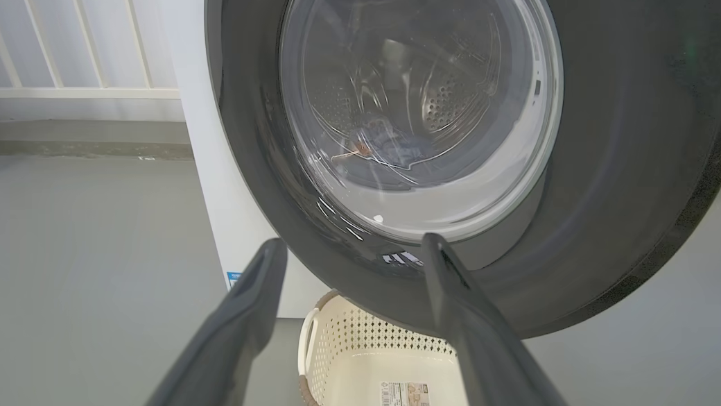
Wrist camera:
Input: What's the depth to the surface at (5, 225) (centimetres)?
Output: 86.6 cm
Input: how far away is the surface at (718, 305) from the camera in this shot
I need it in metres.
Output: 0.696 m
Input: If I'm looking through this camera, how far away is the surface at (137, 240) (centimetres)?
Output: 82.8 cm
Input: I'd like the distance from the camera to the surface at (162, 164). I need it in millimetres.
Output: 1151 mm
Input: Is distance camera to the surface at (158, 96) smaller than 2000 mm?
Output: yes
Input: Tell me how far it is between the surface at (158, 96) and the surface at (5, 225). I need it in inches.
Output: 21.7 in
